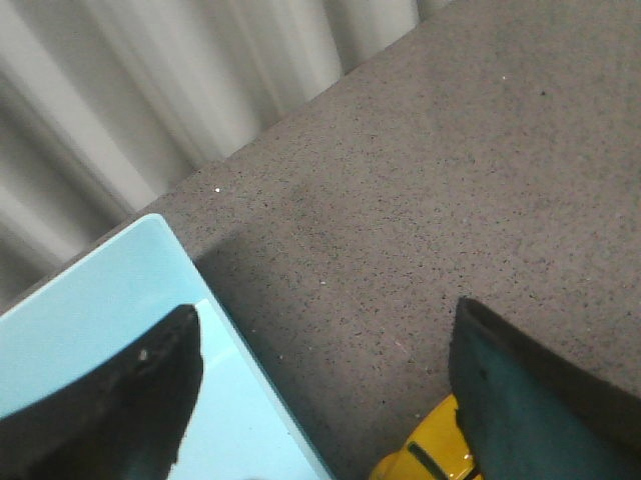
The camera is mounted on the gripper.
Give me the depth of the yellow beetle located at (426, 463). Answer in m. Maybe 0.26m.
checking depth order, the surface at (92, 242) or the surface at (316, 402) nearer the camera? The surface at (316, 402), I think.
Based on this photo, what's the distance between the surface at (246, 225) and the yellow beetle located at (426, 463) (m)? Just about 0.27m.
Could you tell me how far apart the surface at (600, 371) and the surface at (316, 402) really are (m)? Around 0.18m, point to point.
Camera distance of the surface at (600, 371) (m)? It's about 0.30m away.
